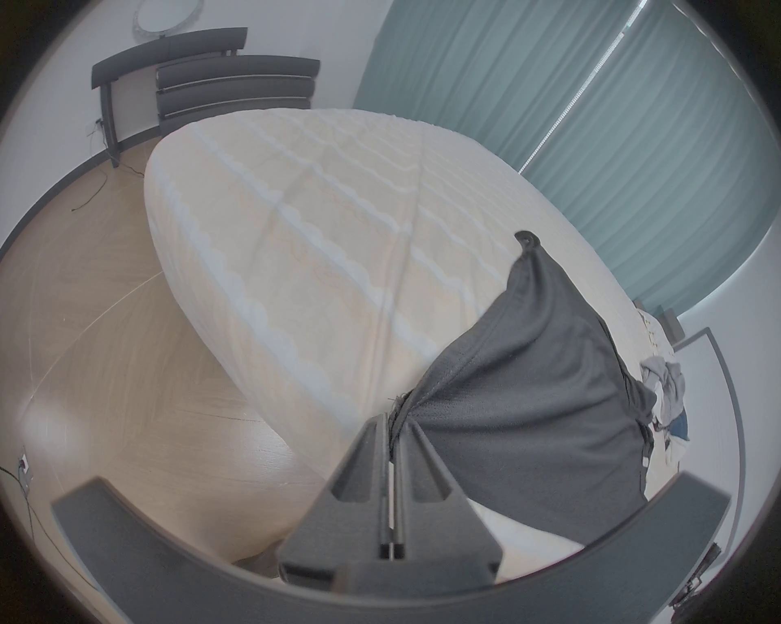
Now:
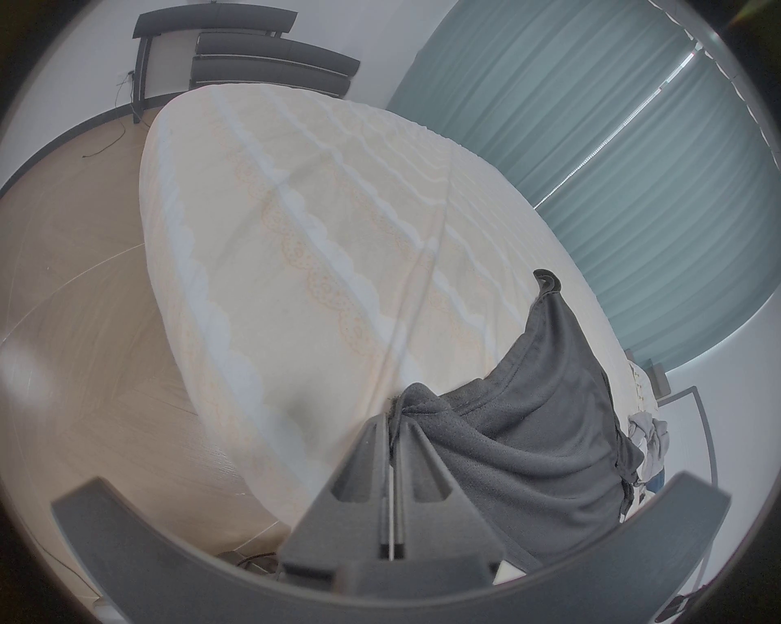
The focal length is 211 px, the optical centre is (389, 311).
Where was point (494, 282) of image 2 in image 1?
[471, 249]
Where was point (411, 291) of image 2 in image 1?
[393, 266]
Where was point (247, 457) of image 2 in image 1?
[291, 400]
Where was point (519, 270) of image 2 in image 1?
[498, 235]
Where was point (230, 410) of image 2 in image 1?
[275, 368]
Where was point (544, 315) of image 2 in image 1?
[527, 271]
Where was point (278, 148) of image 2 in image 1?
[267, 172]
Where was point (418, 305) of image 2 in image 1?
[401, 276]
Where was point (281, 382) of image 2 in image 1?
[308, 341]
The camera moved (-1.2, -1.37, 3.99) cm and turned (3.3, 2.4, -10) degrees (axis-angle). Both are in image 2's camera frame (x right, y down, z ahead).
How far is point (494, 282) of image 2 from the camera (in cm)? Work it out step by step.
Match in image 1: (471, 249)
Lens distortion: small
Without the rotation = (471, 249) rotated by (-3.3, -2.4, 10) degrees = (468, 277)
Shift in x = 468 - 494 = -26 px
Pixels from centre = 468 - 389 = 79 px
Depth = (focal length * move right - pixels from centre * move ahead) / shift = (211 * (-1.2) - 79 * 3.99) / (-26) = (-253.2 - 315.21) / (-26) = -568.41 / (-26) = 21.9 cm
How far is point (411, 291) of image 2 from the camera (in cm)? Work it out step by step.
Match in image 1: (393, 266)
Lens distortion: small
Without the rotation = (393, 266) rotated by (-3.3, -2.4, 10) degrees = (391, 279)
Shift in x = 391 - 411 = -20 px
Pixels from centre = 391 - 389 = 2 px
Depth = (focal length * move right - pixels from centre * move ahead) / shift = (211 * (-1.2) - 2 * 3.99) / (-20) = (-253.2 - 7.98) / (-20) = -261.18 / (-20) = 13.1 cm
